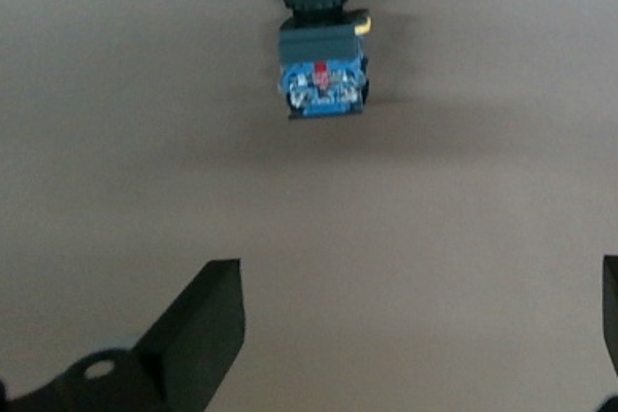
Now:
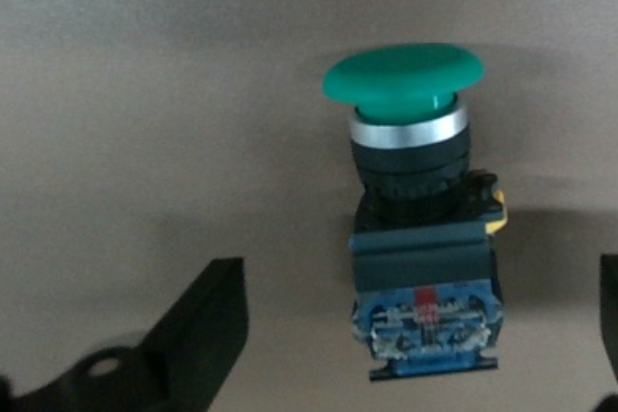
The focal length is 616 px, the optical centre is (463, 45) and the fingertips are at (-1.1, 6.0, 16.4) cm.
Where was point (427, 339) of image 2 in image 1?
[321, 94]
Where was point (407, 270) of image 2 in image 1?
[310, 51]
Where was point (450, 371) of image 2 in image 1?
[335, 114]
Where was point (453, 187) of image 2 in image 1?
[337, 6]
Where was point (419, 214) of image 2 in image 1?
[316, 19]
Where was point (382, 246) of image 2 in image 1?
[295, 38]
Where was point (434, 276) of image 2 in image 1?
[326, 56]
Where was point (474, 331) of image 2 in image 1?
[348, 90]
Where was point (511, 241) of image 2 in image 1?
[376, 56]
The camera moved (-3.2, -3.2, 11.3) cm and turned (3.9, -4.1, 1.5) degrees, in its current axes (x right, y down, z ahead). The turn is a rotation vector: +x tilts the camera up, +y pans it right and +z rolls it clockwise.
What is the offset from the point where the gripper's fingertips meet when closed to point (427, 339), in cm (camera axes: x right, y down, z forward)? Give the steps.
In image 1: (321, 94)
Lens distortion: small
Corrected for the turn = (321, 94) rotated by (-3.9, 4.1, -1.5) degrees = (368, 139)
Shift in y = 139 − 339 = -200 px
Pixels from centre = 139 − 45 = 94 px
Depth = (focal length × move down − pixels from centre × move ahead) ÷ shift = (616 × (-3.2) − 94 × 11.3) ÷ (-200) = (-1971.2 − 1062.2) ÷ (-200) = -3033.4 ÷ (-200) = 15.2 cm
Right of the camera = (x − centre x) × depth ÷ focal length = (427 − 463) × 15.2 ÷ 616 = -0.9 cm
Down from the camera = (y − centre y) × depth ÷ focal length = (339 − 45) × 15.2 ÷ 616 = 7.3 cm
Offset = (right, down, depth) − fingertips = (-0.9, 7.3, 15.2) − (-1.1, 6.0, 16.4) = (0.2, 1.3, -1.2) cm
Would closing now pinch that exact spot? maybe
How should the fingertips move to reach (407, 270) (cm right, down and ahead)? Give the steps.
In image 1: (310, 51)
Lens distortion: small
Corrected for the turn = (310, 51) rotated by (-3.9, 4.1, -1.5) degrees = (356, 96)
Shift in y = 96 − 270 = -174 px
Pixels from centre = 96 − 45 = 51 px
Depth = (focal length × move down − pixels from centre × move ahead) ÷ shift = (616 × (-3.2) − 51 × 11.3) ÷ (-174) = (-1971.2 − 576.3) ÷ (-174) = -2547.5 ÷ (-174) = 14.6 cm
Right of the camera = (x − centre x) × depth ÷ focal length = (407 − 463) × 14.6 ÷ 616 = -1.3 cm
Down from the camera = (y − centre y) × depth ÷ focal length = (270 − 45) × 14.6 ÷ 616 = 5.3 cm
Offset = (right, down, depth) − fingertips = (-1.3, 5.3, 14.6) − (-1.1, 6.0, 16.4) = (-0.2, -0.7, -1.8) cm
Would closing now pinch that exact spot? yes
